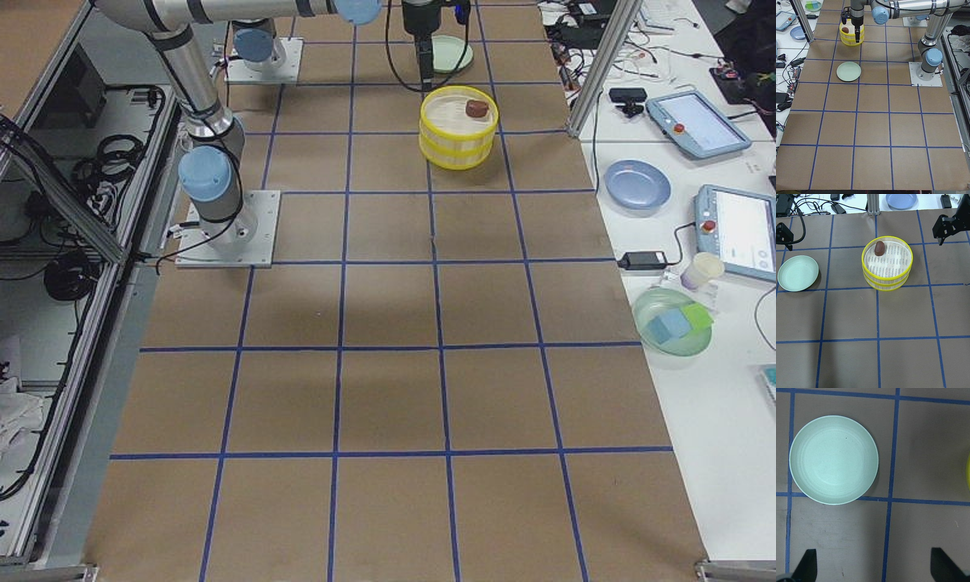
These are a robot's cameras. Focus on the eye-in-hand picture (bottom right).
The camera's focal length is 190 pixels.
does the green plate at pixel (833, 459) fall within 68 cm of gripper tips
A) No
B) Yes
B
